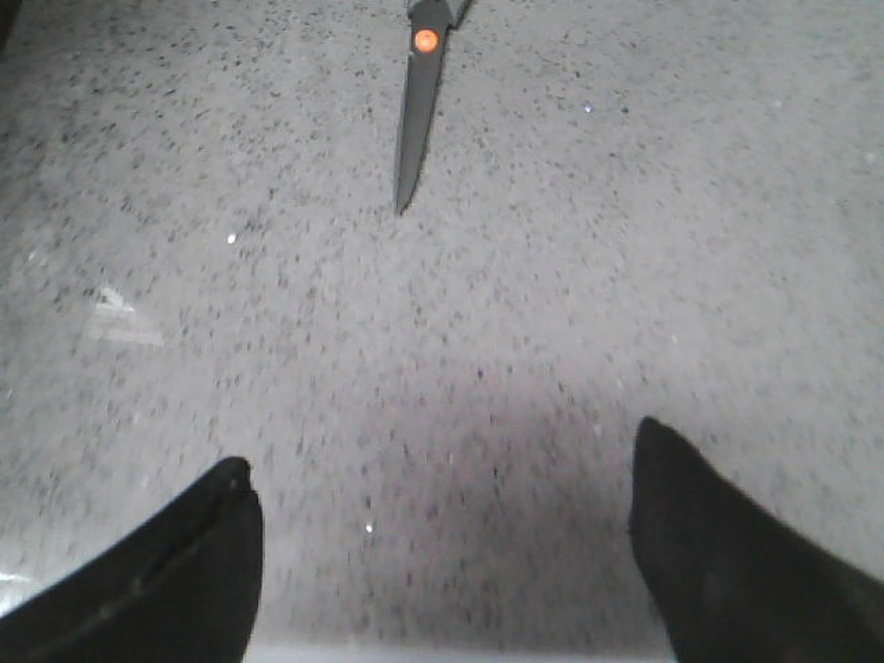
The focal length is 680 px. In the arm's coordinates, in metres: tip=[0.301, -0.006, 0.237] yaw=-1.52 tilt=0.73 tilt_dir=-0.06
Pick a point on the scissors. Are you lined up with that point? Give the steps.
Scissors: at (416, 123)
Going straight down, the gripper lands at: (419, 539)
Offset right in the image ≈ -0.001 m
Offset up in the image ≈ 0.167 m
Image right, in the arm's axes = (cos(yaw), sin(yaw)) = (cos(-1.52), sin(-1.52)) = (0.051, -0.999)
Image up, in the arm's axes = (-sin(yaw), cos(yaw)) = (0.999, 0.051)
Move = offset right × image right + offset up × image up = -0.001 × (0.051, -0.999) + 0.167 × (0.999, 0.051) = (0.167, 0.010) m
Target = tip + move = (0.301, -0.006) + (0.167, 0.010) = (0.468, 0.004) m
Length of the move = √(0.167² + 0.010²) = 0.167 m
Lined up (within 0.02 m)? 0.167 ≥ 0.02, so no
